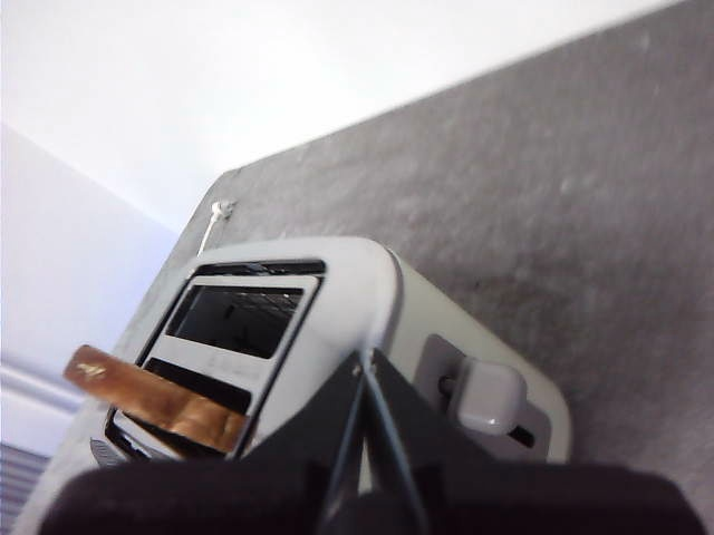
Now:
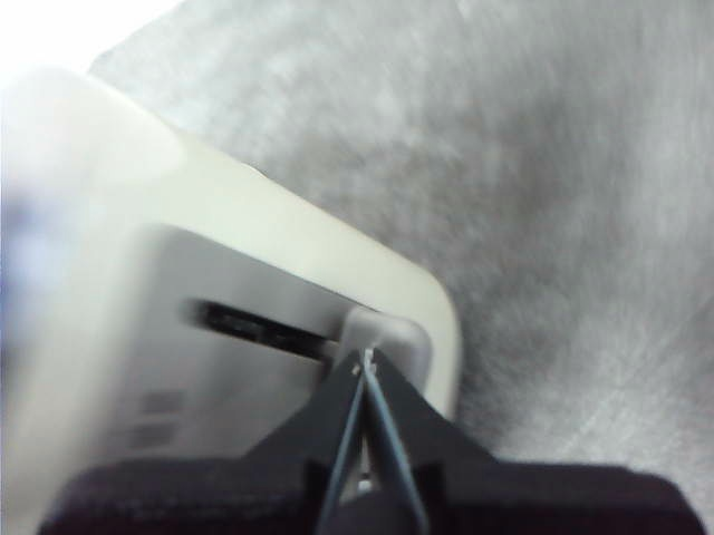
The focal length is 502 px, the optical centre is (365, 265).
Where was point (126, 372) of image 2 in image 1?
hidden
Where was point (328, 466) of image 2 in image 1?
on the gripper
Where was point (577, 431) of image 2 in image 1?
hidden
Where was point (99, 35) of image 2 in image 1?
[233, 158]
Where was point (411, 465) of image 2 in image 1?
on the gripper
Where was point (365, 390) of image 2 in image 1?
on the gripper
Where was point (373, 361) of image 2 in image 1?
on the gripper
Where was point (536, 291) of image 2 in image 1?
[629, 396]
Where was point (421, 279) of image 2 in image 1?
[544, 378]
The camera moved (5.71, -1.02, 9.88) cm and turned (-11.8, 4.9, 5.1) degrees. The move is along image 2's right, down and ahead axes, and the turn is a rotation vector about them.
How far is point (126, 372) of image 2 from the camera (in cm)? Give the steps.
In image 1: hidden, so can't triangulate
Depth ≈ 11.6 cm
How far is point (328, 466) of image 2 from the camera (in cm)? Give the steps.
In image 1: it moves with the camera, so can't triangulate
Depth ≈ 7.6 cm
